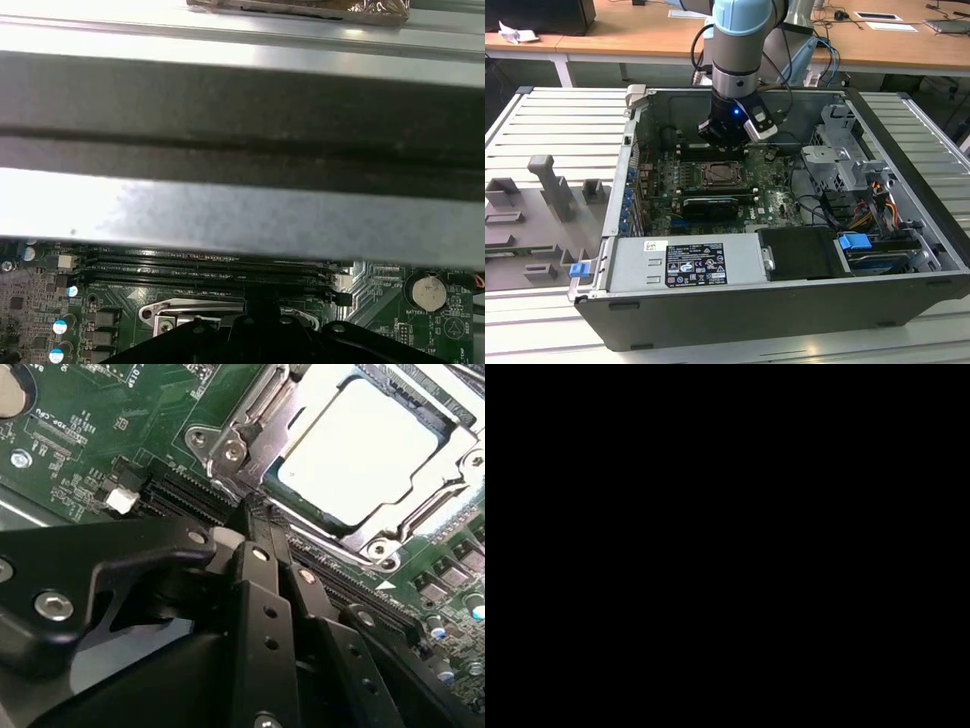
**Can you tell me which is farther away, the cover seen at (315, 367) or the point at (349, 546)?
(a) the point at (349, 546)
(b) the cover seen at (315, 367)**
a

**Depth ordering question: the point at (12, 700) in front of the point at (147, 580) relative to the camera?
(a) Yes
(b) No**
a

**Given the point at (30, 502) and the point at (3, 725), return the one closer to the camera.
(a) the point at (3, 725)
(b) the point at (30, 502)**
a

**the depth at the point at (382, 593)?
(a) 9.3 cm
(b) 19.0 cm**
b

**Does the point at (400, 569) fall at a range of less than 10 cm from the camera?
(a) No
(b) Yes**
a

